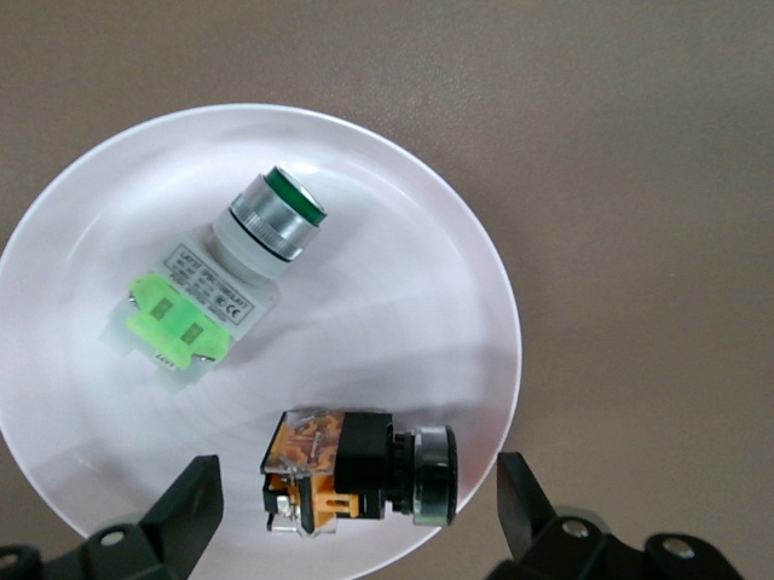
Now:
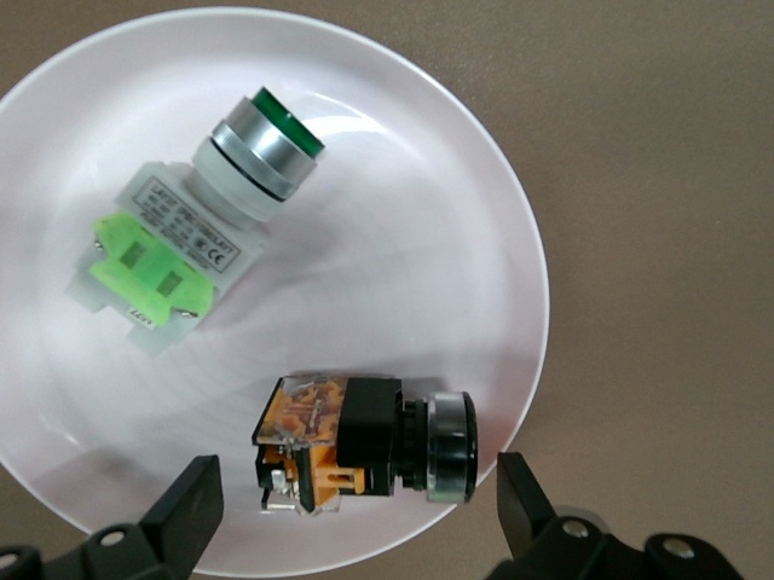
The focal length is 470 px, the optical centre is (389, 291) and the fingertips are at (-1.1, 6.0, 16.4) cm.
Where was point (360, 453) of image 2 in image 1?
[355, 481]
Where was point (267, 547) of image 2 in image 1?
[272, 567]
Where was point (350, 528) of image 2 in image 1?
[346, 549]
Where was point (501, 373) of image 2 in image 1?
[481, 406]
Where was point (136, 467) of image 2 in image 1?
[151, 491]
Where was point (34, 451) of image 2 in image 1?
[58, 473]
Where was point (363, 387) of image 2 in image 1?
[358, 421]
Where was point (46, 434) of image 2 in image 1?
[70, 459]
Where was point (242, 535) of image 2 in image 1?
[250, 556]
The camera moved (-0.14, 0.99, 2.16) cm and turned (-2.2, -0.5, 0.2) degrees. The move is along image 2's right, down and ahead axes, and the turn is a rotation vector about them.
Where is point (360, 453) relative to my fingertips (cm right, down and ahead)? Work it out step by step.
Same point in image 1: (355, 481)
Lens distortion: small
Without the rotation = (355, 481) rotated by (2.2, 0.5, -0.2) degrees = (360, 460)
Disparity in y = 460 − 453 = 7 px, too small to triangulate
Depth by eye ≈ 13.9 cm
Right of the camera = (x − centre x) × depth ÷ focal length = (360 − 389) × 13.9 ÷ 470 = -0.9 cm
Down from the camera = (y − centre y) × depth ÷ focal length = (453 − 291) × 13.9 ÷ 470 = 4.8 cm
From the fingertips = (right, down, depth) − fingertips = (-0.9, 4.8, 13.9) − (-1.1, 6.0, 16.4) = (0.2, -1.2, -2.5) cm
If I closed now, would that point be between the fingertips? maybe
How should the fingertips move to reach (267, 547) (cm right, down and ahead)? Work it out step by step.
Same point in image 1: (272, 567)
Lens distortion: small, but the parallax is too slight for a reliable depth
Depth by eye ≈ 17.4 cm
Right of the camera = (x − centre x) × depth ÷ focal length = (267 − 389) × 17.4 ÷ 470 = -4.5 cm
Down from the camera = (y − centre y) × depth ÷ focal length = (547 − 291) × 17.4 ÷ 470 = 9.5 cm
From the fingertips = (right, down, depth) − fingertips = (-4.5, 9.5, 17.4) − (-1.1, 6.0, 16.4) = (-3.4, 3.5, 1.0) cm
If I closed now, would that point be between the fingertips? no
